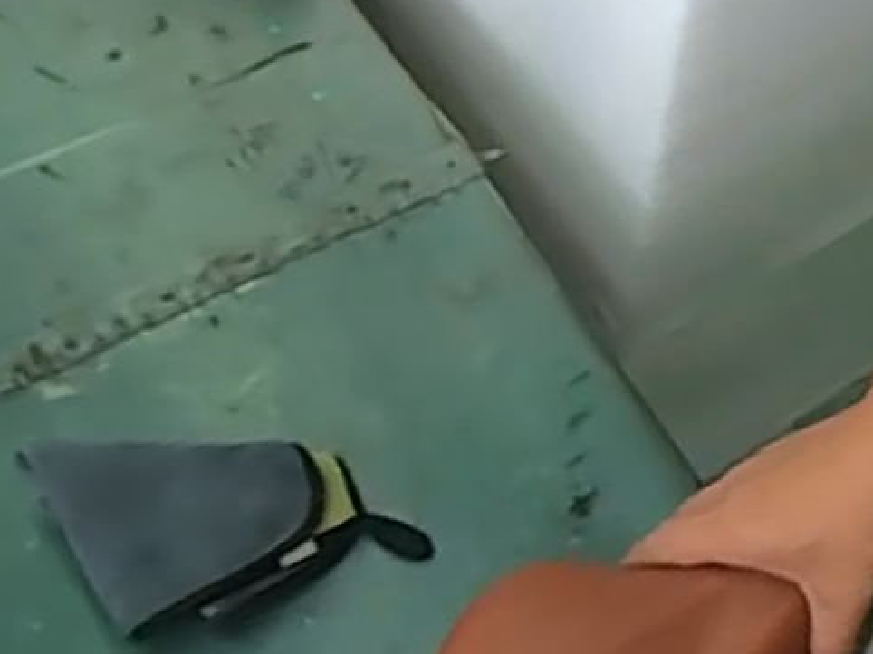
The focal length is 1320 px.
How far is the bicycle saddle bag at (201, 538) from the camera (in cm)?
74.0
